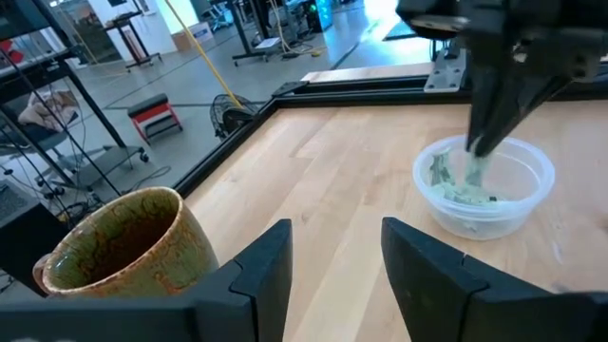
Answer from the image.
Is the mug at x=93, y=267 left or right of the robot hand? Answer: Left
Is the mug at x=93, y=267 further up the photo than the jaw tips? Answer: No
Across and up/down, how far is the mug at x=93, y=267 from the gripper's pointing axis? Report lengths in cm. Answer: Left by 18.5 cm and down by 10.1 cm
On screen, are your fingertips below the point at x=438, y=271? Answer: No
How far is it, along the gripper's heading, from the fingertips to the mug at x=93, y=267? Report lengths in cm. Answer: 11.1 cm
